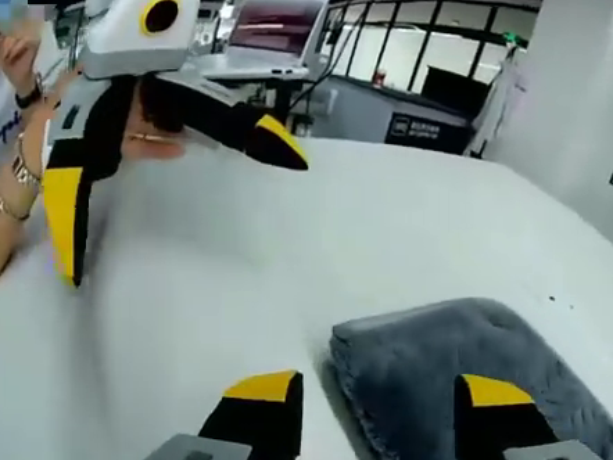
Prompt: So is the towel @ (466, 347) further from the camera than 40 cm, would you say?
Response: No

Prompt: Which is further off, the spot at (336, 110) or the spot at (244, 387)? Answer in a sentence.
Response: I think the spot at (336, 110).

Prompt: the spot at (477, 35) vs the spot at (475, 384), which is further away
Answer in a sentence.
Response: The spot at (477, 35) is further away.

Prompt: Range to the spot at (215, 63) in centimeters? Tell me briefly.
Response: 41.7 cm from the camera.

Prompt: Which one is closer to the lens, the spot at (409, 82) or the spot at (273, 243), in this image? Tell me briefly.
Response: The spot at (273, 243), it seems.

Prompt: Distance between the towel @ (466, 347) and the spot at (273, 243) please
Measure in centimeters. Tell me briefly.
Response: About 17.9 cm, straight-line.

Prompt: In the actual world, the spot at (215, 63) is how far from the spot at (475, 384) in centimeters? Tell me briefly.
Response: About 51.9 cm.

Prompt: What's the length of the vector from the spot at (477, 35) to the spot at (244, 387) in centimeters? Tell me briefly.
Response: Close to 415.1 cm.

